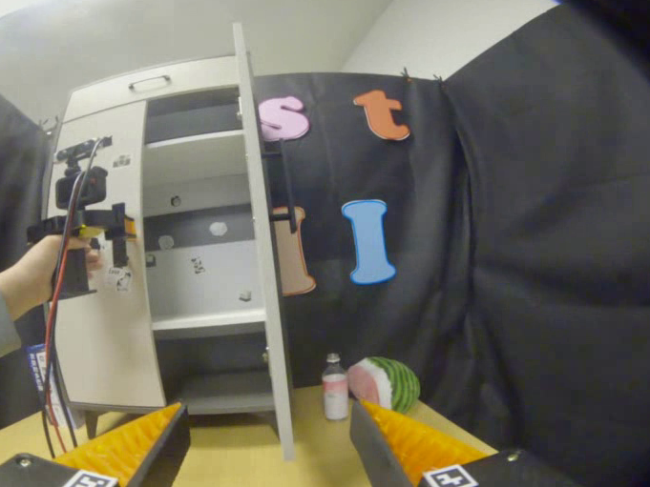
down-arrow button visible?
no
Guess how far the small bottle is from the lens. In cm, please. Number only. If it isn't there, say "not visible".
67
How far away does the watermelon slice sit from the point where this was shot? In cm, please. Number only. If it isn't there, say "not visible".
64
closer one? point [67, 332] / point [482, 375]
point [67, 332]
